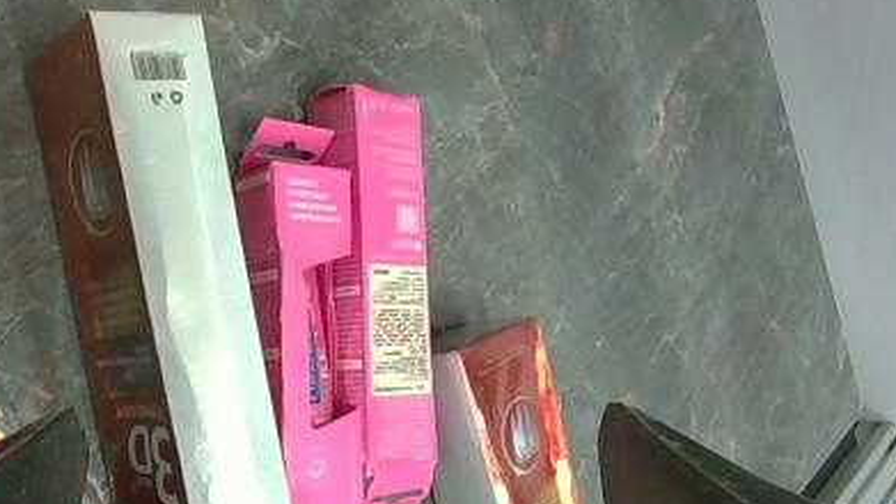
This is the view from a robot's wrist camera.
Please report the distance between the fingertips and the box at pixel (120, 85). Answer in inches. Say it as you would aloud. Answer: Seven inches.
